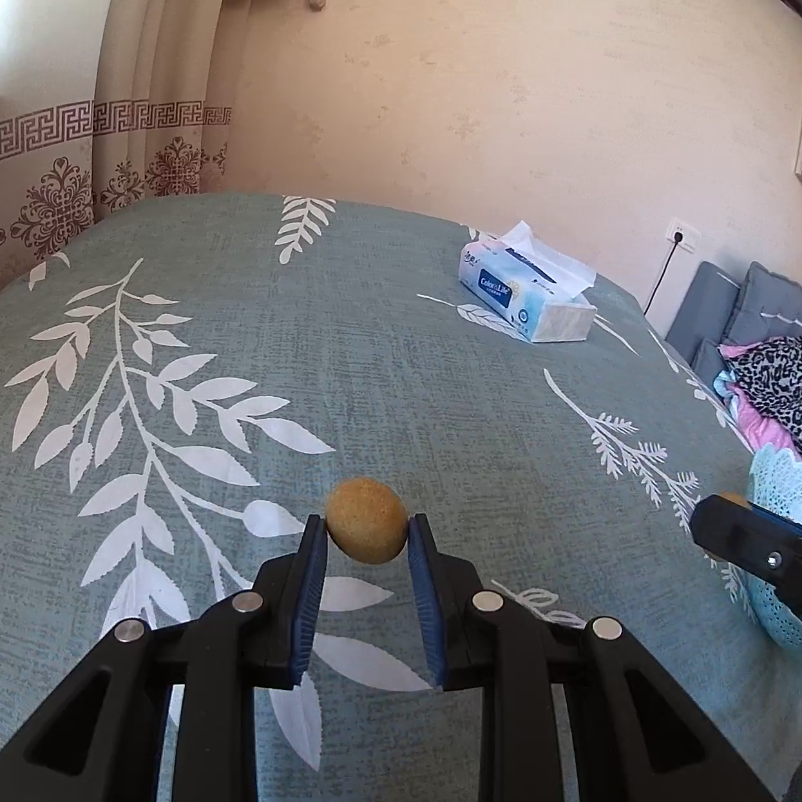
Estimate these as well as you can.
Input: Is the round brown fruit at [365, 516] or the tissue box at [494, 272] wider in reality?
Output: the tissue box
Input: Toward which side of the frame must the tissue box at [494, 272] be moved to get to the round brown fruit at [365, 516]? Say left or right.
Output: left
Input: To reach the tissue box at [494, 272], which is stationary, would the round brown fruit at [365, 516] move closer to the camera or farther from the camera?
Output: farther
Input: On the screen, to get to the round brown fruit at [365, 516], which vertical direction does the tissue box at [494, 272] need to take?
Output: down
